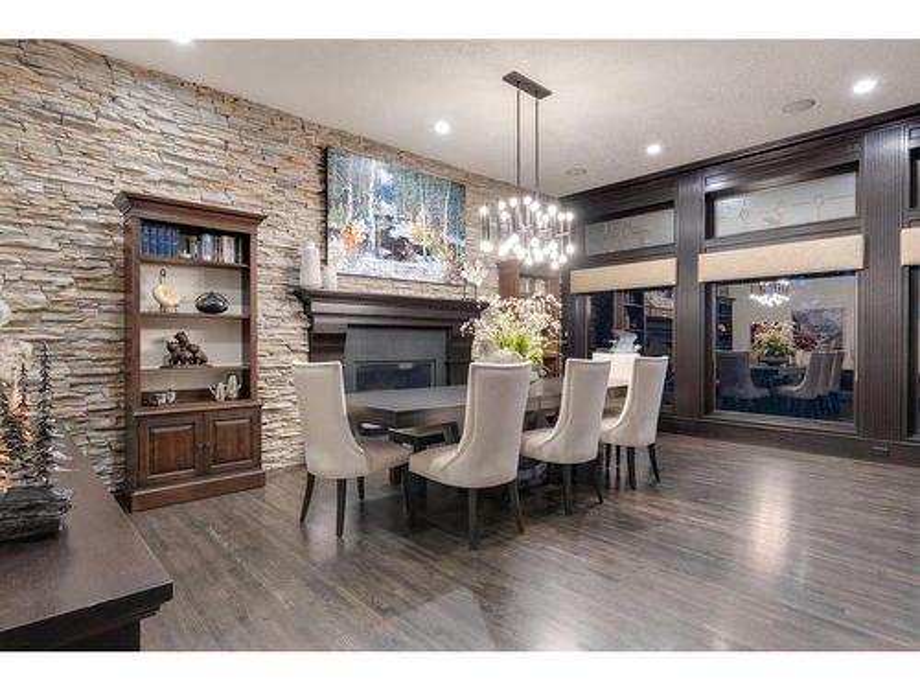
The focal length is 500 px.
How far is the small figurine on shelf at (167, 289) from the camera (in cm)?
367.0
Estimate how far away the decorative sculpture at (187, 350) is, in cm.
376.6
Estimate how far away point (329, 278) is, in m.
4.613
